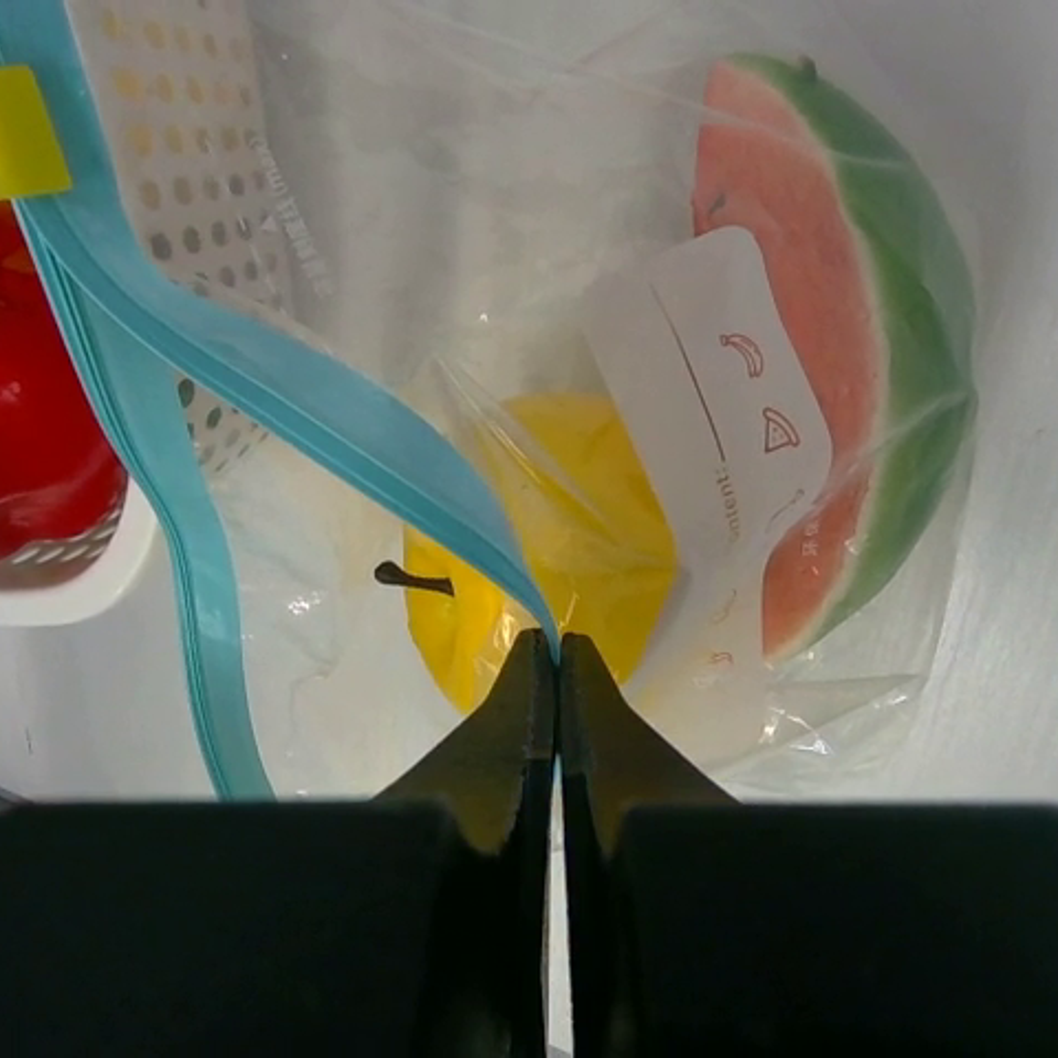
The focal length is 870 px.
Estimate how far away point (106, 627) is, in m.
0.371
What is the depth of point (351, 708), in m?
0.343
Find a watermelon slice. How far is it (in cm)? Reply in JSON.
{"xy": [801, 166], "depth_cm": 20.0}
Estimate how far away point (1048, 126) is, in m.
0.184
